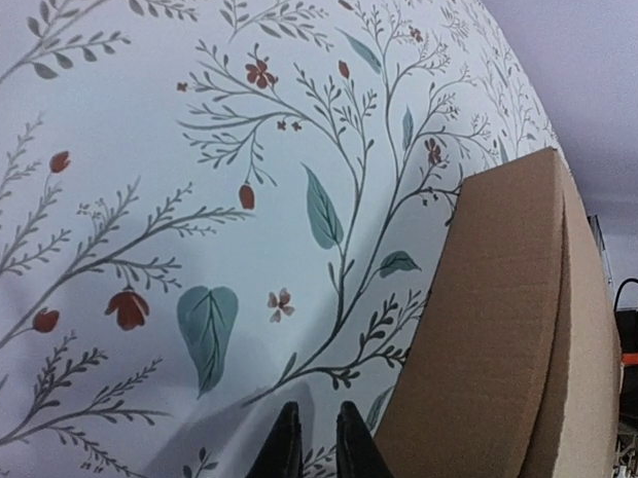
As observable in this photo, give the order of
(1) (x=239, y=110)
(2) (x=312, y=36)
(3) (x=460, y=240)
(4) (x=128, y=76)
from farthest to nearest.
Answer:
(3) (x=460, y=240) → (2) (x=312, y=36) → (1) (x=239, y=110) → (4) (x=128, y=76)

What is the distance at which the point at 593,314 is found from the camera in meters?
0.141

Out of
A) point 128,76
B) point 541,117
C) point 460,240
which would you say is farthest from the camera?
point 541,117

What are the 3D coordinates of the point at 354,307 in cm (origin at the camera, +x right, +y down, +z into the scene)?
(1.4, 2.7, 13.5)

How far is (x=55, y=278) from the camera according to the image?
0.250 feet

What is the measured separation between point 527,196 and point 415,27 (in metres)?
0.140

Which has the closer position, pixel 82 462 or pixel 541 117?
pixel 82 462

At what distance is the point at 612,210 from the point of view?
45.9cm

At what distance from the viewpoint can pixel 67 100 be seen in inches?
3.24

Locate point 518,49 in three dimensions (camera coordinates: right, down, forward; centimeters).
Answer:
(27.2, -25.8, 37.9)

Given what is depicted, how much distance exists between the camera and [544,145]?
0.336 metres

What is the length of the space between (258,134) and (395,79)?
0.098 metres

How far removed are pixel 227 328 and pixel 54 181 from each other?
0.226ft

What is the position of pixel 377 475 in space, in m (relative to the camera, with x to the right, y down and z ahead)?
(0.012, 0.047, 0.059)

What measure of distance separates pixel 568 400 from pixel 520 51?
0.466 meters

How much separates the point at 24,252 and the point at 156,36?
0.277ft

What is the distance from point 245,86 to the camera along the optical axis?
0.120 m

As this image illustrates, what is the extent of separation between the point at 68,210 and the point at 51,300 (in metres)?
0.025

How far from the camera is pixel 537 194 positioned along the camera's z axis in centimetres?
14.8

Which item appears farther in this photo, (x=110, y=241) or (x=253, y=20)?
(x=253, y=20)

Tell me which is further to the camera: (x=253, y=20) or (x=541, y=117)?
(x=541, y=117)

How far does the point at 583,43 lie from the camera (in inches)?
12.67

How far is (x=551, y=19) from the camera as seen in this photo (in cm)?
32.8
